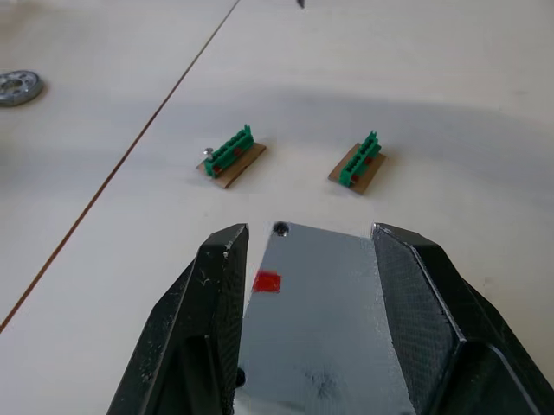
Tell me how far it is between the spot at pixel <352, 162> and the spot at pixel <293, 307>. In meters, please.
The distance of the spot at pixel <352, 162> from the spot at pixel <293, 307> is about 0.134 m.
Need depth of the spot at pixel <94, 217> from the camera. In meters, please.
The camera depth at the spot at pixel <94, 217> is 0.236 m.
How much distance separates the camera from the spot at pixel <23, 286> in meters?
The depth of the spot at pixel <23, 286> is 0.207 m.
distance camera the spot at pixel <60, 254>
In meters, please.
The camera sees the spot at pixel <60, 254> at a depth of 0.220 m.
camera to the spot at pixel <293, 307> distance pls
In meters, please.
Relative to the camera, the spot at pixel <293, 307> sits at a depth of 0.137 m.
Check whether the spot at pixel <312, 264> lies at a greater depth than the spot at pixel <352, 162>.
No
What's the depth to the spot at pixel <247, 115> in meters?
The camera depth at the spot at pixel <247, 115> is 0.296 m.
